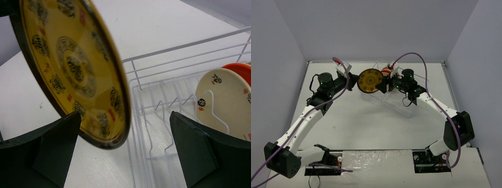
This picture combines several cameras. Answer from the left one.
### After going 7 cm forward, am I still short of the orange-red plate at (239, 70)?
Yes

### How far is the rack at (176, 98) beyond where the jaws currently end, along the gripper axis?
15.1 cm

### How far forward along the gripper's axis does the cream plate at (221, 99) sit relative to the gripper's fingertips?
8.7 cm

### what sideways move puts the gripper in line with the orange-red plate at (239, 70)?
18.2 cm right

